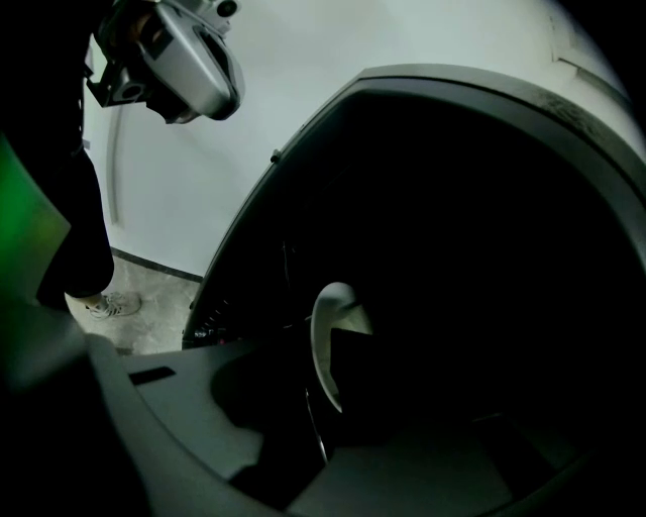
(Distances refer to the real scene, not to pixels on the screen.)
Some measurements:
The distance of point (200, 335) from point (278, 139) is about 744 mm.
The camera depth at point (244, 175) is 416 mm.
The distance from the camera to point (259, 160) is 392 mm.
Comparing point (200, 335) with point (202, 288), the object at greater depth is point (200, 335).
